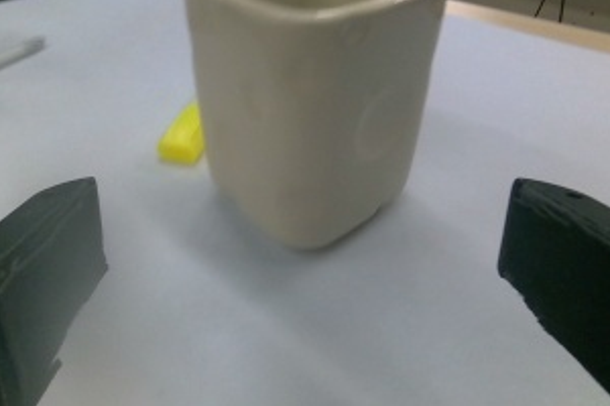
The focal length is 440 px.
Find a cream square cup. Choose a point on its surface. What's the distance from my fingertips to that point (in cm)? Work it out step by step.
Where the fingertips would meet: at (294, 191), depth ≈ 11.2 cm
Cream square cup: at (316, 17), depth ≈ 12.9 cm
Ahead = object depth − fingertip depth = 12.9 − 11.2 = 1.7 cm
Right of the fingertips ≈ 0.8 cm
Down from the fingertips ≈ -5.0 cm
Total distance = √(ahead² + right² + down²) = √(1.7² + 0.8² + (-5.0)²) = 5.3 cm
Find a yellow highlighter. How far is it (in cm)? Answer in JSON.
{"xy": [179, 143], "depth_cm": 24.7}
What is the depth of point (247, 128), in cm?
16.7
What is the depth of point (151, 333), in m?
0.169
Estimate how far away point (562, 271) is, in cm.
7.5
